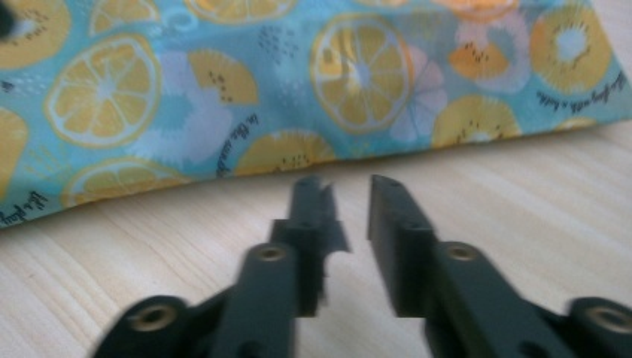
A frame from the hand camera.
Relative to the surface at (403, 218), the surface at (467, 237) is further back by 2.8 inches.
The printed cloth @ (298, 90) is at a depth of 5.6 inches.
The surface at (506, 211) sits 6.1 inches from the camera.
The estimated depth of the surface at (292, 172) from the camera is 6.4 inches.
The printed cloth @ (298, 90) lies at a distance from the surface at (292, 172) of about 1.6 inches.
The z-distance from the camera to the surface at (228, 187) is 6.2 inches.
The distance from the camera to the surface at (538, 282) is 5.4 inches.
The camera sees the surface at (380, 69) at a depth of 5.8 inches.
